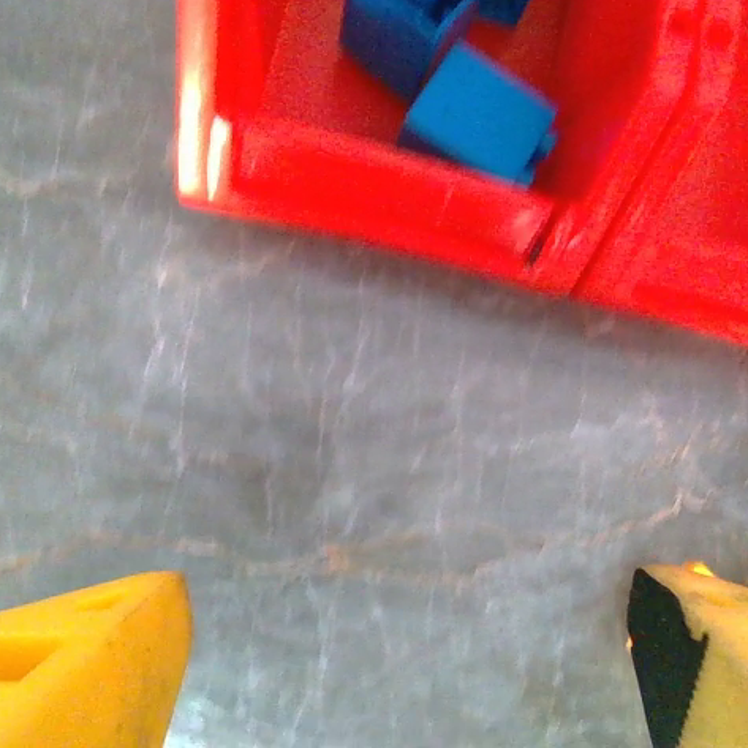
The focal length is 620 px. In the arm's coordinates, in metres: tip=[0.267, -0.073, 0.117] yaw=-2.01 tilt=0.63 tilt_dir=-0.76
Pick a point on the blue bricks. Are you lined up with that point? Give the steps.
Blue bricks: at (475, 117)
Where the gripper would land if it went straight down: (330, 526)
Gap right in the image ≈ 0.039 m
Gap up in the image ≈ 0.123 m
Image right, in the arm's axes = (cos(yaw), sin(yaw)) = (cos(-2.01), sin(-2.01)) = (-0.425, -0.905)
Image up, in the arm's axes = (-sin(yaw), cos(yaw)) = (0.905, -0.425)
Move = gap right · image right + gap up · image up = 0.039 · (-0.425, -0.905) + 0.123 · (0.905, -0.425) = (0.095, -0.088) m
Goal = tip + move = (0.267, -0.073) + (0.095, -0.088) = (0.362, -0.161) m
Length of the move = √(0.095² + (-0.088)²) = 0.129 m
Lined up (within 0.02 m)? 0.129 ≥ 0.02, so no
